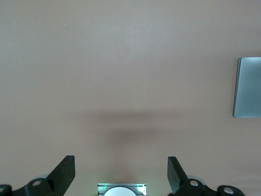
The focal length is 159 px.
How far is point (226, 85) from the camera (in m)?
0.546
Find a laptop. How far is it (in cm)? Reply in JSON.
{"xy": [248, 87], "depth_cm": 54.1}
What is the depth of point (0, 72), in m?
0.548
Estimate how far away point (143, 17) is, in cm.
50.8
